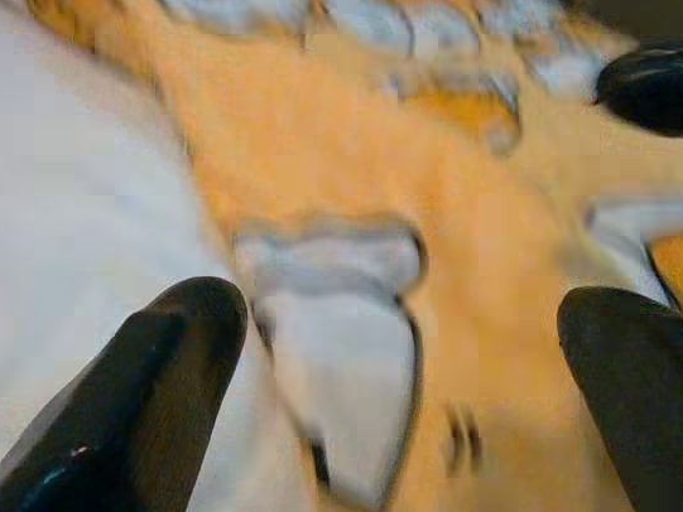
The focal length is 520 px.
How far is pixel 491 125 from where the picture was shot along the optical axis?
1.507ft

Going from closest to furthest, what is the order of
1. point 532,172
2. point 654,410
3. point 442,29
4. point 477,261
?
point 654,410, point 477,261, point 532,172, point 442,29

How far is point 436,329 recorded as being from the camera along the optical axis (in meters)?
0.270

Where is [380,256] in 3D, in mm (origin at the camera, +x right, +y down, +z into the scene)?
(22, 1, 290)

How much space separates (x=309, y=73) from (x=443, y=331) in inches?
8.13

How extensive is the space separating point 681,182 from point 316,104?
33.1cm

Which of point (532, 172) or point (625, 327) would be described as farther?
point (532, 172)

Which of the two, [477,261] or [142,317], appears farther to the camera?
[477,261]

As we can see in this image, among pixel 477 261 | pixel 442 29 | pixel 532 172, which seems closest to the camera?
pixel 477 261

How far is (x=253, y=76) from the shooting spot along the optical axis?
0.365 meters

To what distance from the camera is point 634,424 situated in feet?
0.251

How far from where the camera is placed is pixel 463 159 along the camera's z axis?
1.010 feet

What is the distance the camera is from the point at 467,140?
321mm

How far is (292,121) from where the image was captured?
0.346 meters

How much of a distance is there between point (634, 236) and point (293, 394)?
0.947 ft

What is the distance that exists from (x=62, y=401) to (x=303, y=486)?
19.0cm

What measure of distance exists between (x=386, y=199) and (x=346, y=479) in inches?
6.30

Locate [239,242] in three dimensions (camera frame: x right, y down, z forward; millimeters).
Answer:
(-58, -7, 295)

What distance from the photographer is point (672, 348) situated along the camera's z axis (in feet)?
0.232

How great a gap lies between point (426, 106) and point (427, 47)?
15.7 centimetres

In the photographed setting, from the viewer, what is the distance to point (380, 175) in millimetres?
315

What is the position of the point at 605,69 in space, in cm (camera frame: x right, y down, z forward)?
(9.8, -6.9, 18.4)

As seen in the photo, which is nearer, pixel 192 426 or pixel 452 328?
pixel 192 426
